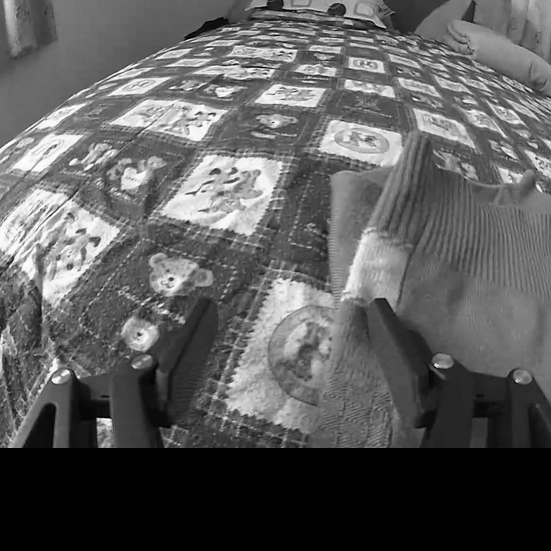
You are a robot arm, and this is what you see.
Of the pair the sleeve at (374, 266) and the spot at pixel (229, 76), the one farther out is the spot at pixel (229, 76).
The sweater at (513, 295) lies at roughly 0.124 m from the camera.
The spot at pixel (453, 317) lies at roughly 0.116 m from the camera.
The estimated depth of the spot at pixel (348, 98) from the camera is 0.333 m.
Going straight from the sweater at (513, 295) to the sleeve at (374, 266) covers 0.093 m.
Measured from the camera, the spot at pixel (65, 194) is 0.205 m away.
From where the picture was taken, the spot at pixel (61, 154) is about 0.251 m away.
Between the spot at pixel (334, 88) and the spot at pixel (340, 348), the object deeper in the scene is the spot at pixel (334, 88).
